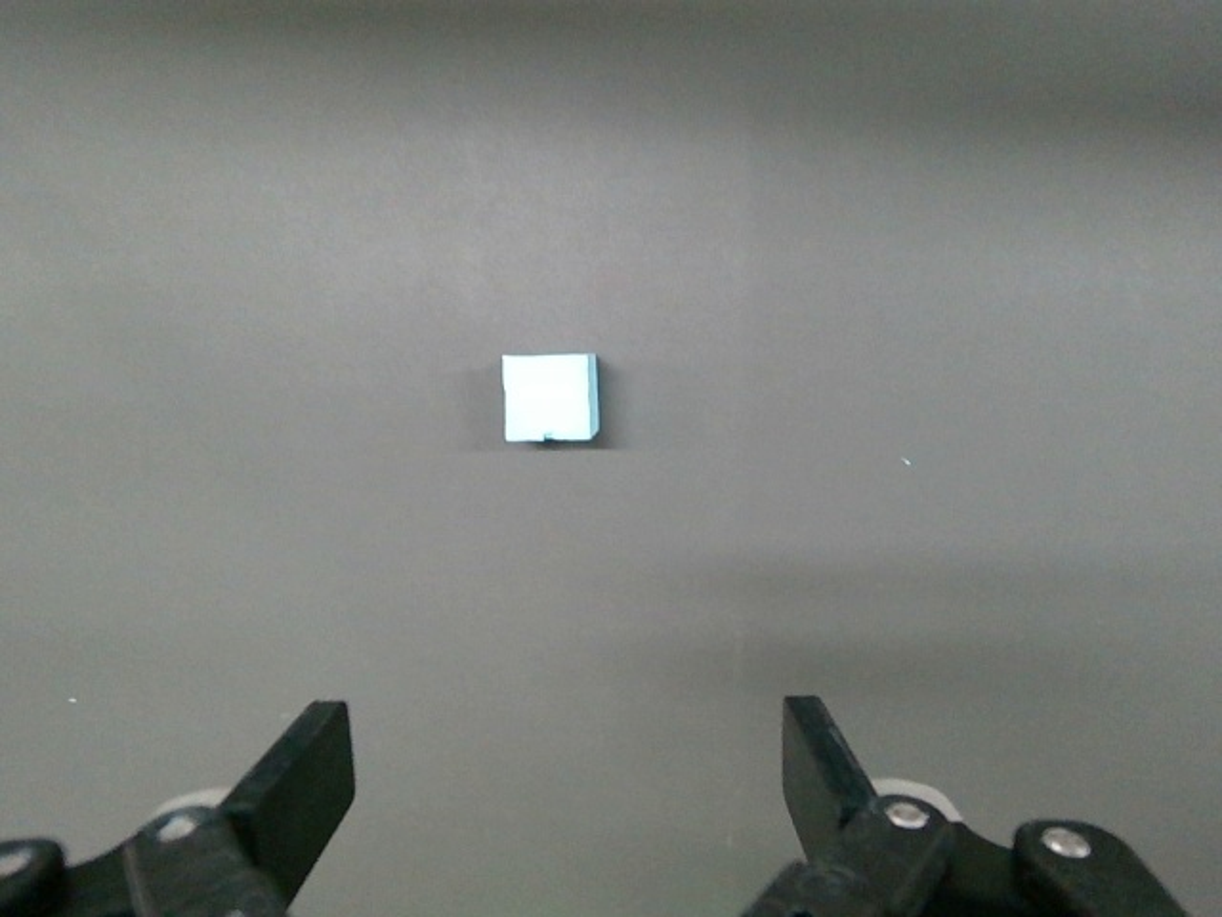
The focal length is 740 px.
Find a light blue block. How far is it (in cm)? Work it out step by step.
Position in the image: (548, 386)
Opposite edges: (505, 397), (596, 397)
Apparent size = 596 − 505 = 91 px
True size ≈ 6.6 cm
Distance from the camera = focal length × true size / apparent size = 740 × 6.6 / 91 = 53.7 cm
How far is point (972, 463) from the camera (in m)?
0.563
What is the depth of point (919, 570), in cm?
57.5
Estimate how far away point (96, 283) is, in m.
0.584
